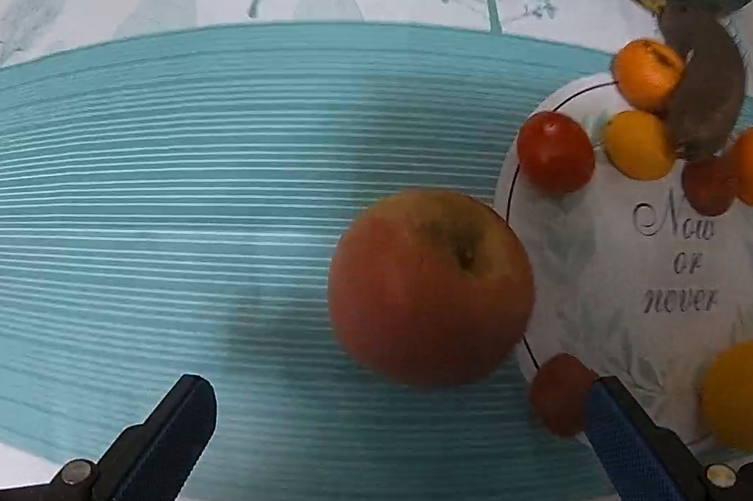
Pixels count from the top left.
Width of the apple at (431, 287) please.
A) 18 mm B) 66 mm C) 35 mm D) 126 mm
Answer: B)
I'd like the distance from the camera to the tablecloth at (112, 215).
A) 265 mm B) 175 mm C) 403 mm
Answer: B)
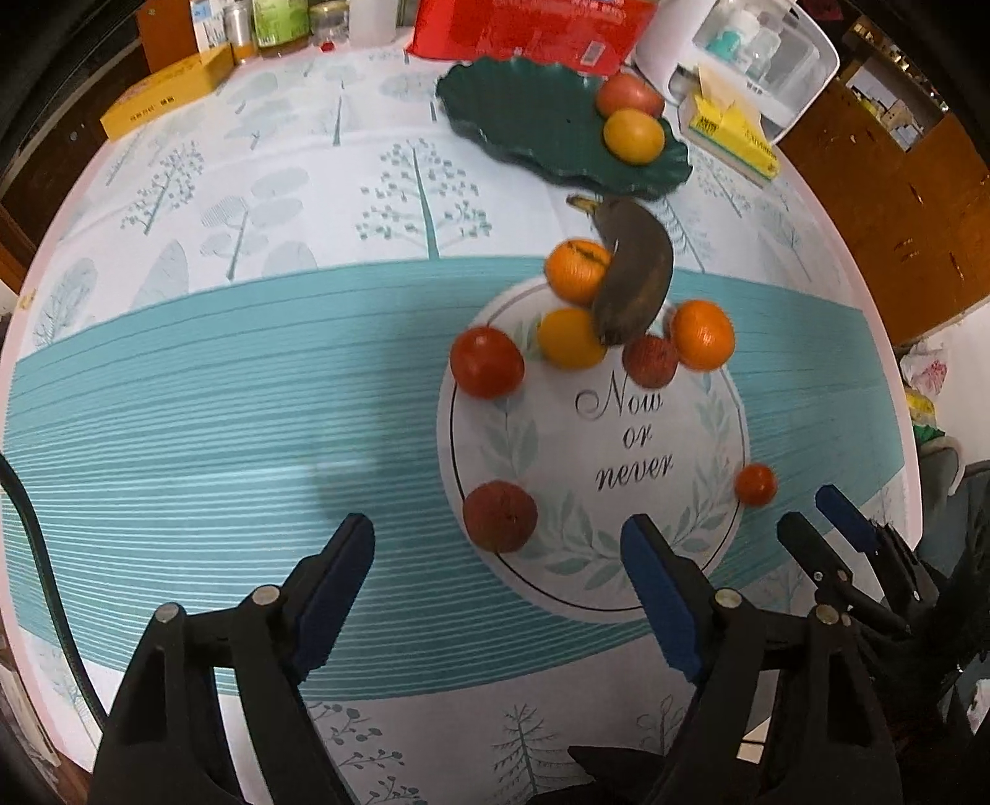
I'd like the distance from the camera to the browned banana at (638, 270).
A) 279 mm B) 483 mm C) 161 mm D) 836 mm
Answer: C)
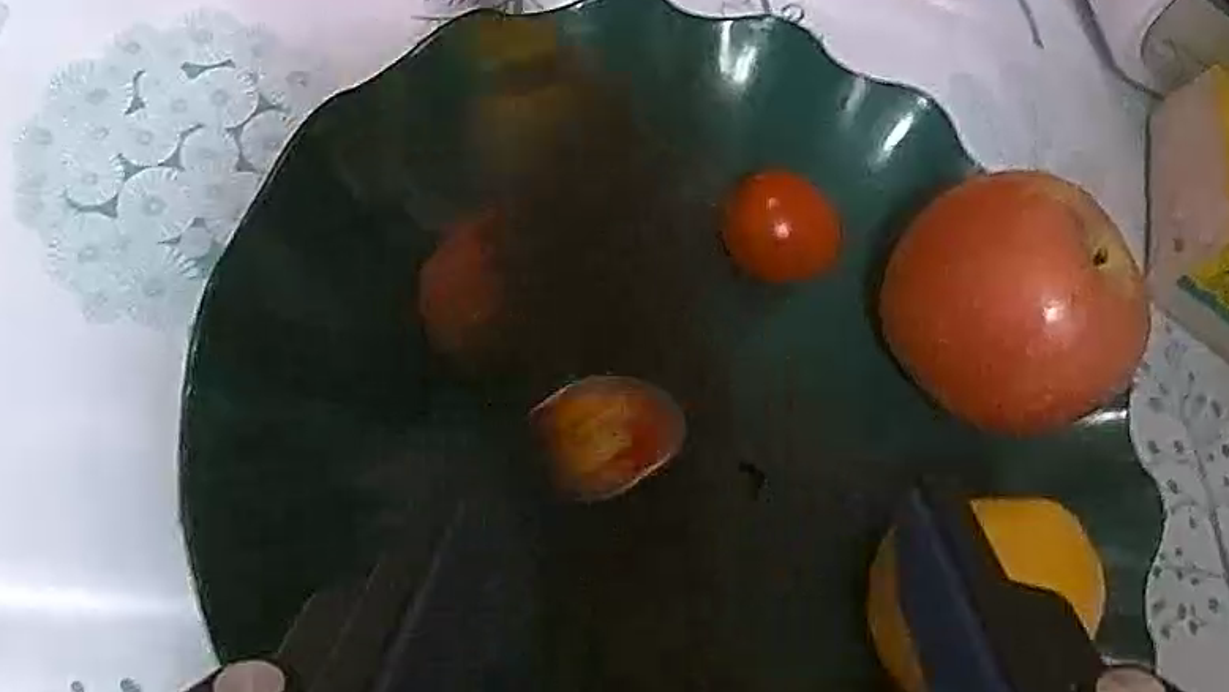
I'd like the distance from the camera to the dark green scalloped plate at (305, 357).
A) 393 mm B) 838 mm C) 184 mm D) 86 mm
Answer: C)
